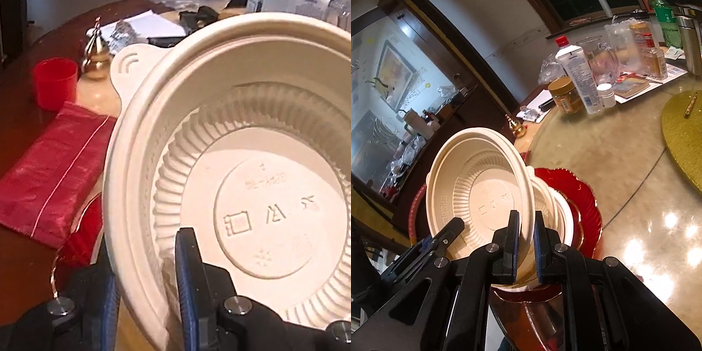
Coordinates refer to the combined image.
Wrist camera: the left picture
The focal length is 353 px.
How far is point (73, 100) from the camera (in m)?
0.414
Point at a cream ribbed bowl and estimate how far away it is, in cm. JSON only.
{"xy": [278, 172], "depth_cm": 15.0}
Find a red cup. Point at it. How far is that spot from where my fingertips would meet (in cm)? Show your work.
Where the fingertips would meet: at (148, 239), depth ≈ 13.1 cm
Red cup: at (54, 84), depth ≈ 38.5 cm
Forward = object depth - fingertip depth = 38.5 - 13.1 = 25.4 cm
Right of the fingertips ≈ -10.7 cm
Down from the fingertips ≈ -10.6 cm
Straight-line distance = √(forward² + right² + down²) = √(25.4² + (-10.7)² + (-10.6)²) = 29.5 cm
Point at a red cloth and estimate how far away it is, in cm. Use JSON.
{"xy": [49, 177], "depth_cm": 30.7}
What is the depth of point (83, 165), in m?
0.324
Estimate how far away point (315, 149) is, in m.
0.156
